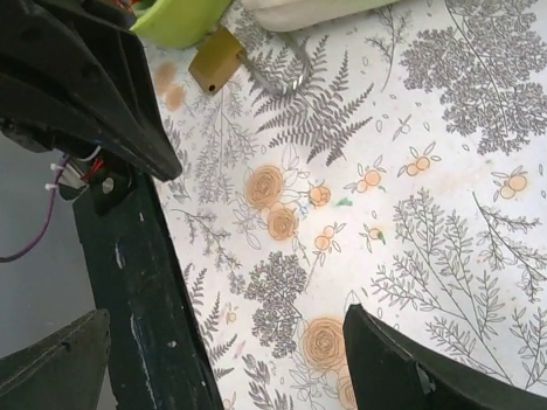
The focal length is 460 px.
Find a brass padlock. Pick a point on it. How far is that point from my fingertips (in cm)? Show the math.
Where the fingertips would meet: at (227, 320), depth ≈ 14.9 cm
Brass padlock: at (216, 62), depth ≈ 45.7 cm
Forward = object depth − fingertip depth = 45.7 − 14.9 = 30.8 cm
Right of the fingertips ≈ -1.4 cm
Down from the fingertips ≈ -21.7 cm
Total distance = √(forward² + right² + down²) = √(30.8² + (-1.4)² + (-21.7)²) = 37.7 cm
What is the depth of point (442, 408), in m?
0.082
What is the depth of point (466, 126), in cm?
30.6
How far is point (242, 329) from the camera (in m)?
0.389
